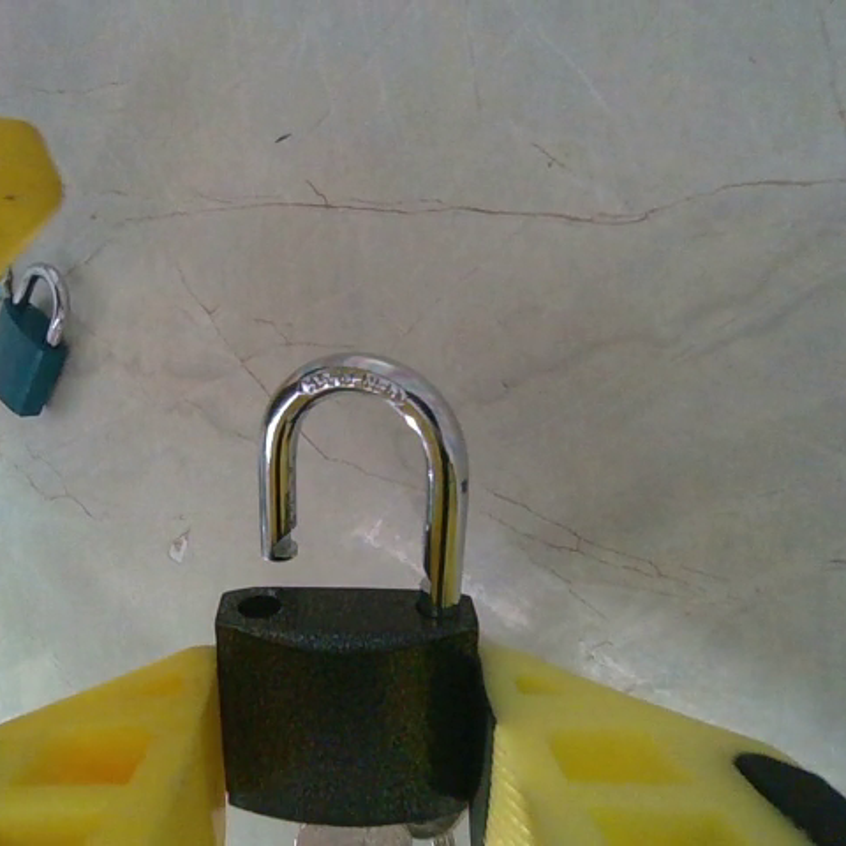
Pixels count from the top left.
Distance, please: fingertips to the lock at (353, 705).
Roughly 15mm

